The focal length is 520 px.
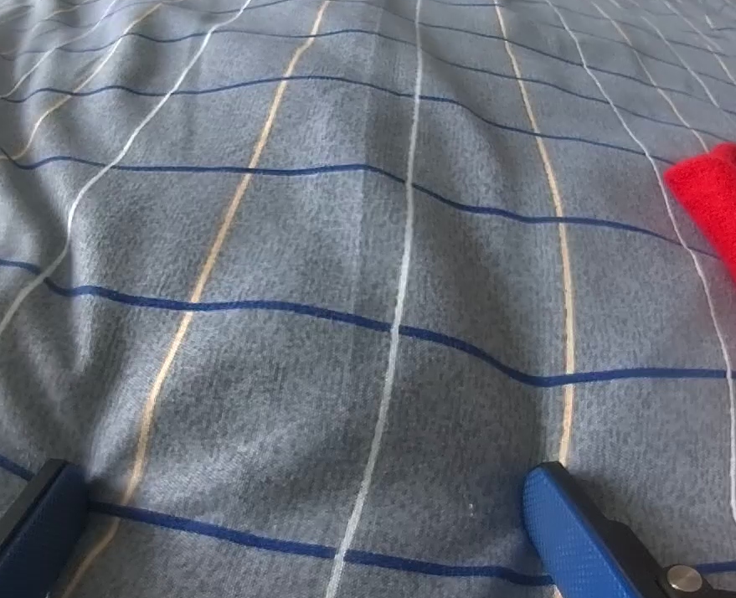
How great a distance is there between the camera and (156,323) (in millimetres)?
120

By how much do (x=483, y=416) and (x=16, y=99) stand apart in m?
0.25

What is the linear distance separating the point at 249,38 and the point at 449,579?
0.24m

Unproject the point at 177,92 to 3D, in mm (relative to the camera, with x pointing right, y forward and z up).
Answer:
(-78, 199, 89)

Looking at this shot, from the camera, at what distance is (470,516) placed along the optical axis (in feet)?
0.33

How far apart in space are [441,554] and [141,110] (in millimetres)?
193

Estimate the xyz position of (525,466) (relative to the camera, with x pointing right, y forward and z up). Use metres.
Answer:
(0.036, 0.110, -0.037)

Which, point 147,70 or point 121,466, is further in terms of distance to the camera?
point 147,70

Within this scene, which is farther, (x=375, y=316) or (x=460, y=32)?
(x=460, y=32)

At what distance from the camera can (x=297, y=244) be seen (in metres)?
0.14

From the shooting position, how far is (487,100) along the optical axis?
0.20 m

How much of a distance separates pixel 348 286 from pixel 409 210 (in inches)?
1.41

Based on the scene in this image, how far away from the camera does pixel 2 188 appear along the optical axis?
152mm

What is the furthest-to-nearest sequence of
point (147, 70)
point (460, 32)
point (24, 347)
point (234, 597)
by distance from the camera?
point (460, 32) > point (147, 70) > point (24, 347) > point (234, 597)

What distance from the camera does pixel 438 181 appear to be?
0.16 m

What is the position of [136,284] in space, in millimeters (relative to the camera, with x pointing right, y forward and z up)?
(-61, 129, 4)

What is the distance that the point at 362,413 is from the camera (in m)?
0.11

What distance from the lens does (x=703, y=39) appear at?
383 millimetres

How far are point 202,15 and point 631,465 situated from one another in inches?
11.65

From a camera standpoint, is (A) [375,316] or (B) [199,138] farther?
(B) [199,138]

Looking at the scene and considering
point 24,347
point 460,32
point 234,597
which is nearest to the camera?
point 234,597

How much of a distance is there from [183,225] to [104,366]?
0.170 ft

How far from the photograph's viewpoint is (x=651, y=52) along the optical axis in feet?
1.01
